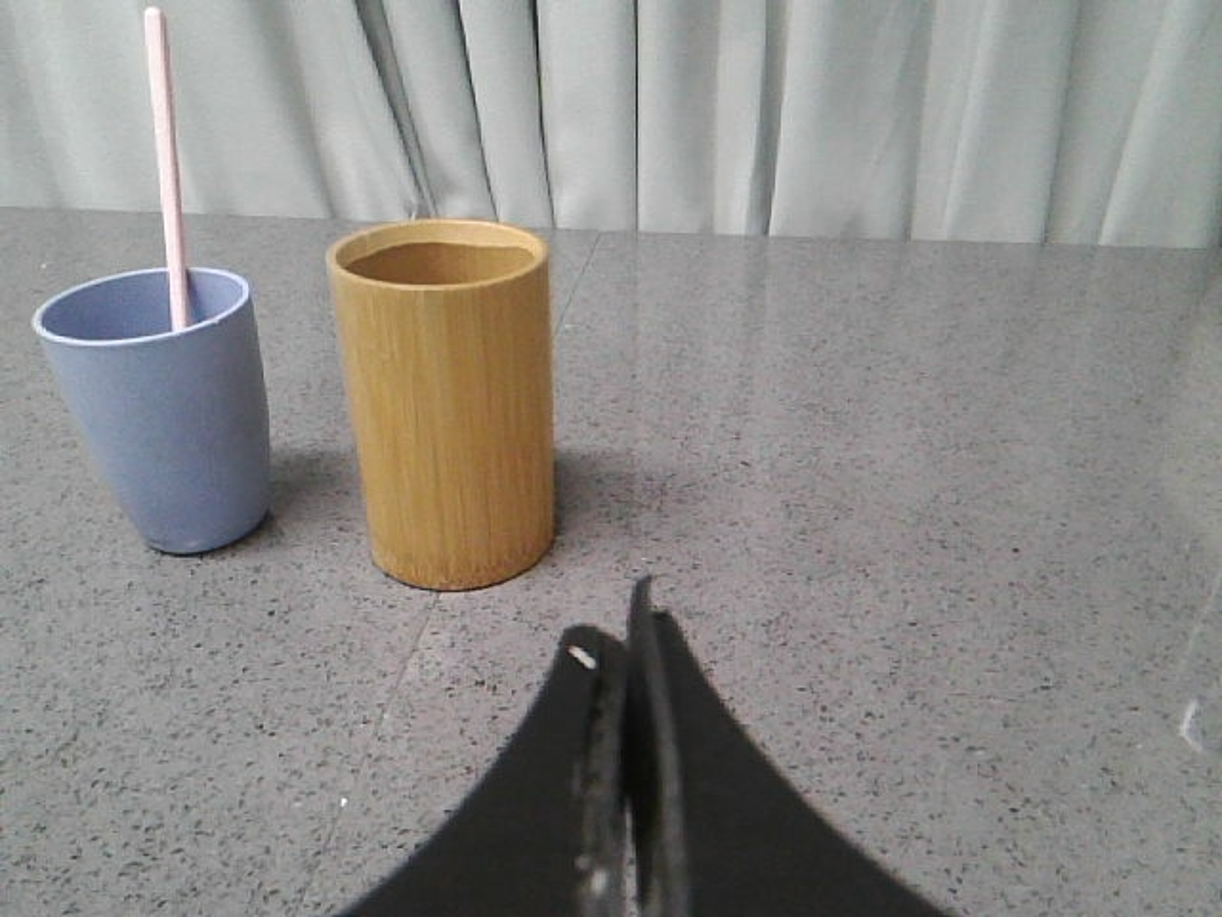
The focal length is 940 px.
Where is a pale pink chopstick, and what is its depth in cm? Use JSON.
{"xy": [180, 268], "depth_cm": 39.5}
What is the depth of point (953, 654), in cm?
34.8
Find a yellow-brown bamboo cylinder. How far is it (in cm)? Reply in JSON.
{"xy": [443, 310], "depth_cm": 32.2}
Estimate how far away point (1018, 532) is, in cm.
41.5
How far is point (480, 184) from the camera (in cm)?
78.7
